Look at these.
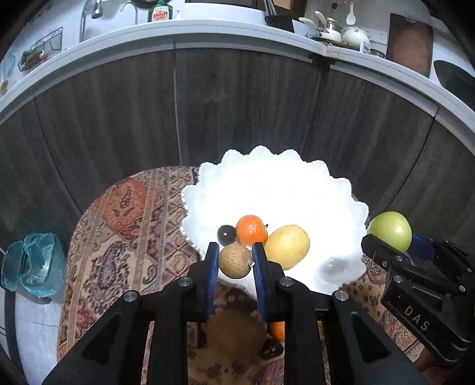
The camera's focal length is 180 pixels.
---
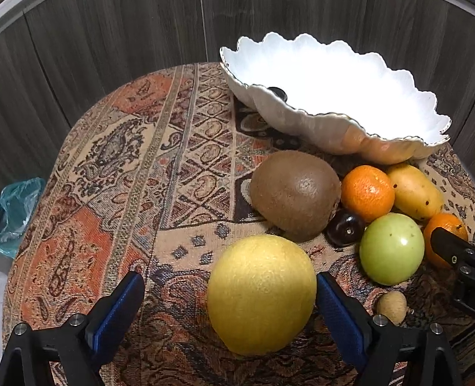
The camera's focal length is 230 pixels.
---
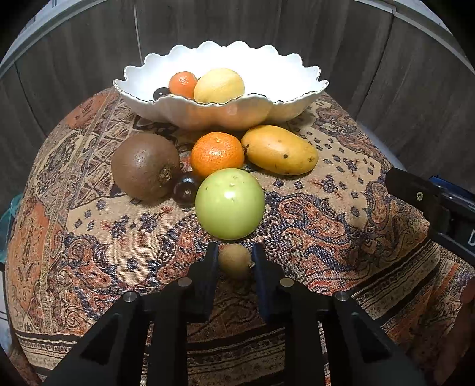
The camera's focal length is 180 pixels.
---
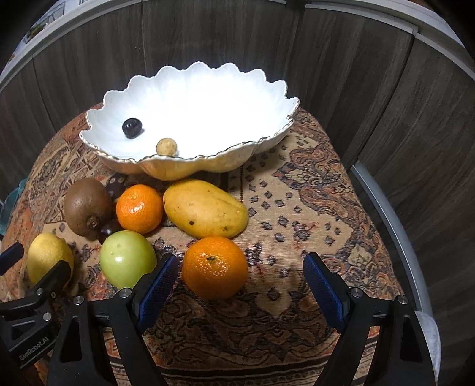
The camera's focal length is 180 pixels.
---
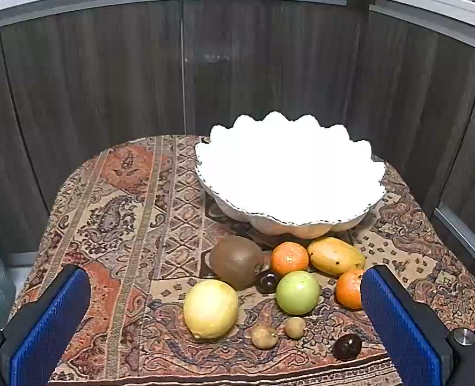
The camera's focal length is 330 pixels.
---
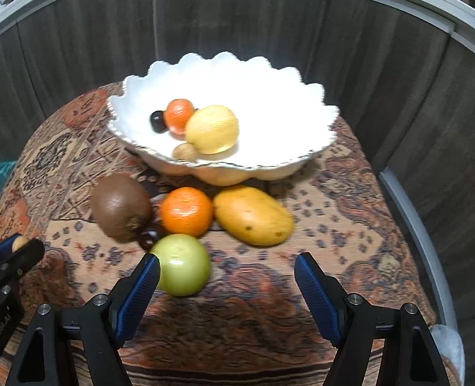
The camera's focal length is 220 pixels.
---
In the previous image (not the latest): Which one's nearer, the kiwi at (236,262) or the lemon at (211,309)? lemon
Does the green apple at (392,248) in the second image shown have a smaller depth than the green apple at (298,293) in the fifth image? Yes.
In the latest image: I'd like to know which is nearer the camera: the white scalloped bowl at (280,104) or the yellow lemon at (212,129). yellow lemon
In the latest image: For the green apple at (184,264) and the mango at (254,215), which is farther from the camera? mango
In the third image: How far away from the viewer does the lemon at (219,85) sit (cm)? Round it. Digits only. 17
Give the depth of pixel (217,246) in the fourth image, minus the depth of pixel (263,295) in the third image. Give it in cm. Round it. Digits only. 5
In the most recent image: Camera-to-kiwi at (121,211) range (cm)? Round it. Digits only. 16
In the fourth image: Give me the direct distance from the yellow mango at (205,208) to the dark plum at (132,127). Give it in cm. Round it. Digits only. 18
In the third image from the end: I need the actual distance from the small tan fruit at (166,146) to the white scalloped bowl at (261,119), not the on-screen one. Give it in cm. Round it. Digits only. 13
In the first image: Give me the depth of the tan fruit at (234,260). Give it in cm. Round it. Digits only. 11
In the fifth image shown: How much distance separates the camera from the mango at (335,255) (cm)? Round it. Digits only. 38
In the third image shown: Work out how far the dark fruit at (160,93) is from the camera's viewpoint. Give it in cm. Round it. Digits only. 20
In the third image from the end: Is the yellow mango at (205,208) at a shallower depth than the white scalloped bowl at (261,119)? Yes.
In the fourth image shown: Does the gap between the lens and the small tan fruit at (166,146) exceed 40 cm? No.
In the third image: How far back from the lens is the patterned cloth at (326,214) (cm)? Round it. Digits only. 15
